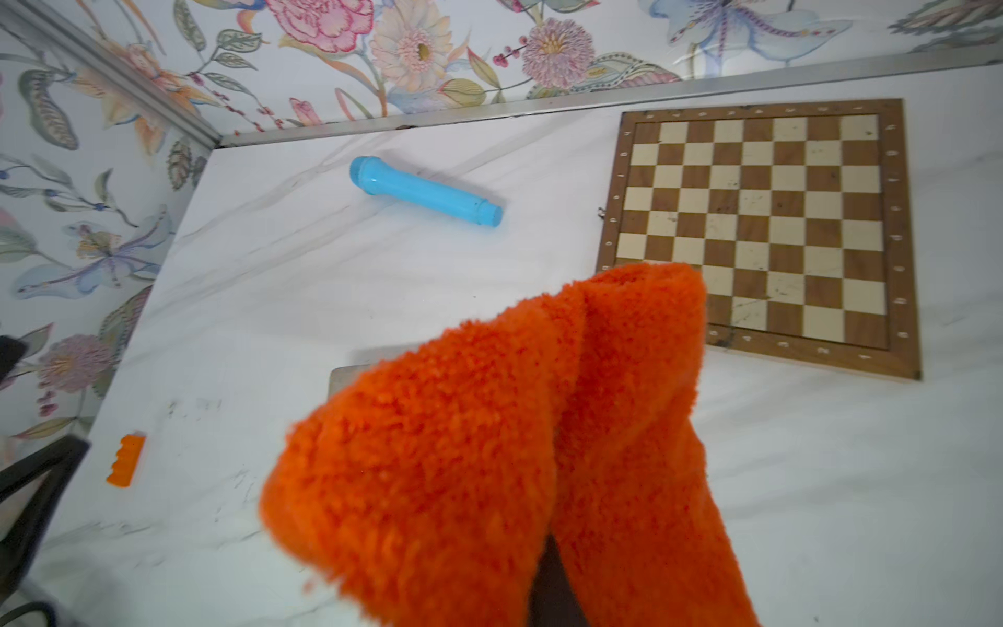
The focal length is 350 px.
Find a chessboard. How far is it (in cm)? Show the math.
Pixel: (764, 194)
Endpoints: (750, 106), (760, 354)
Size in pixels = sqrt((760 - 750)^2 + (354 - 106)^2) = 248 px
True size: about 23.8 cm
Depth = focal length * true size / size in pixels = 350 * 23.8 / 248 = 33.6 cm
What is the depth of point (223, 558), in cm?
41.9
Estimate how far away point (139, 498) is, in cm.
49.1
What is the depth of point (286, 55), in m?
0.520
